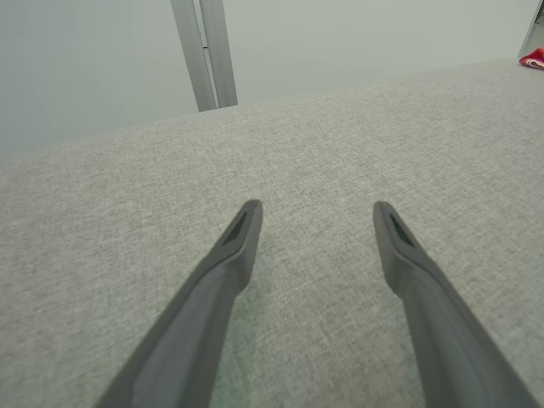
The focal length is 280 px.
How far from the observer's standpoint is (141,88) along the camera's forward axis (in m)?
0.489

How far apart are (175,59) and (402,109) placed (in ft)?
1.360

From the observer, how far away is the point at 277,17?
0.491 metres

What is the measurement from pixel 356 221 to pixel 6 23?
1.751 feet

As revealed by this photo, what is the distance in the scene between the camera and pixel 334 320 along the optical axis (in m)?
0.090

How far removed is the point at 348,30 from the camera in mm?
549

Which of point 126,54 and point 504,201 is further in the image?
point 126,54

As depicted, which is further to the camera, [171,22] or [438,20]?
[438,20]

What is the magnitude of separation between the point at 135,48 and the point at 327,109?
38.6cm

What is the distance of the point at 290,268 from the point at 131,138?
16.4cm

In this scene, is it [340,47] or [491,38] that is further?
[491,38]

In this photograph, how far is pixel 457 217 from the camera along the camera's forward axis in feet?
0.387

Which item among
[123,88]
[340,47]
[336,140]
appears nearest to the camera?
[336,140]

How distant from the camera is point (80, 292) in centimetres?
10.8

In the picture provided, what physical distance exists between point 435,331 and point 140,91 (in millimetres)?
551

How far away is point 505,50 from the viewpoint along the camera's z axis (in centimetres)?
75.0

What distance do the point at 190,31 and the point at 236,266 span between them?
19.77 inches

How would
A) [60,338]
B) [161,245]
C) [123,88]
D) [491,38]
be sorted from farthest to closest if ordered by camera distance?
[491,38] > [123,88] > [161,245] > [60,338]

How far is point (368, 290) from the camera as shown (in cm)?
9.6

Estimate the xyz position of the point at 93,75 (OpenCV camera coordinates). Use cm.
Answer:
(-27.9, -20.3, 45.3)

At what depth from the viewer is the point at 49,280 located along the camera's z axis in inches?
4.45

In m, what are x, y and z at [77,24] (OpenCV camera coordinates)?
(-0.279, -0.258, 0.408)

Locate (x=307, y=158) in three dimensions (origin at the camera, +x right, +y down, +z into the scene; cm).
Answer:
(2.2, -2.7, 16.3)
